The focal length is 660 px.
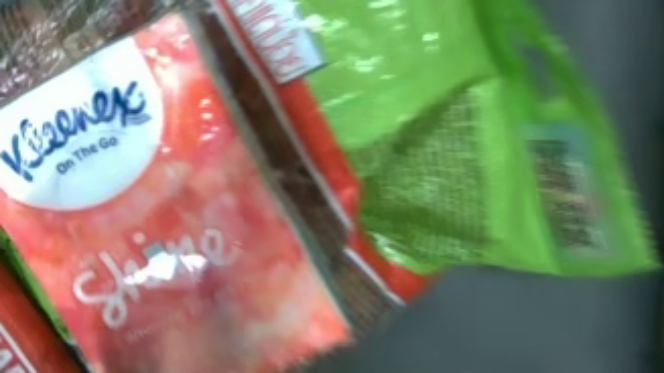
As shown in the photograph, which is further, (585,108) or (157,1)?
(585,108)

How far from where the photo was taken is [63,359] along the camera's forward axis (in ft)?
0.528

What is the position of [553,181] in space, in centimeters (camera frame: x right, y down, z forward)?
(5.6, -0.1, 17.7)

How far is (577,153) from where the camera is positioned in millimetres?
171

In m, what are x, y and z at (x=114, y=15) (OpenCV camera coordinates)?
(-0.049, -0.039, 0.144)

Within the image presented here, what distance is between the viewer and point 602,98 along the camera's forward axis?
0.651ft

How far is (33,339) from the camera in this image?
15.5 centimetres

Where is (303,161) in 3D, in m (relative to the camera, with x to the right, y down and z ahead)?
(-0.007, -0.006, 0.155)

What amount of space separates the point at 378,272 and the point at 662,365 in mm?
98

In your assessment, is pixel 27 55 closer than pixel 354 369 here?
Yes

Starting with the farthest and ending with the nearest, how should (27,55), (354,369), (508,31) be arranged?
(354,369)
(508,31)
(27,55)

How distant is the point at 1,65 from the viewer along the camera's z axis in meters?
0.142

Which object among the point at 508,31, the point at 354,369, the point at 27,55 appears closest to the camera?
the point at 27,55

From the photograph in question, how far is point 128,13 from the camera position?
0.472 ft

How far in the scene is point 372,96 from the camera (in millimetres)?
156

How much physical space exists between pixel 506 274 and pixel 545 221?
0.032 m

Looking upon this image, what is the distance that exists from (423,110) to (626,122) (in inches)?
2.86

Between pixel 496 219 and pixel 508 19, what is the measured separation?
0.051 meters

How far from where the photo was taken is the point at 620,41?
0.634ft

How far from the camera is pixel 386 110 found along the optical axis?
157 millimetres

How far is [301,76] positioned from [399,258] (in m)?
0.057

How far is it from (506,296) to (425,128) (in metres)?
0.072
